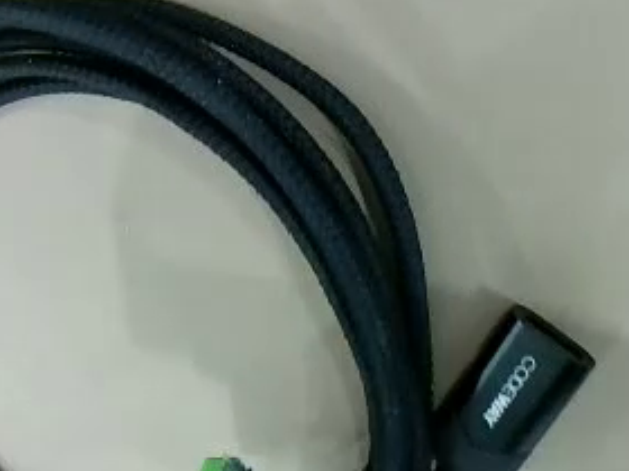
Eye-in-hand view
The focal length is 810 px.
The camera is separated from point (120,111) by 0.14 meters.
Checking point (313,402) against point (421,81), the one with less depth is point (421,81).
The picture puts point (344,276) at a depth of 0.13 meters.
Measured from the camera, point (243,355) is 0.16 meters away.
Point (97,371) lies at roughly 0.17 meters from the camera.
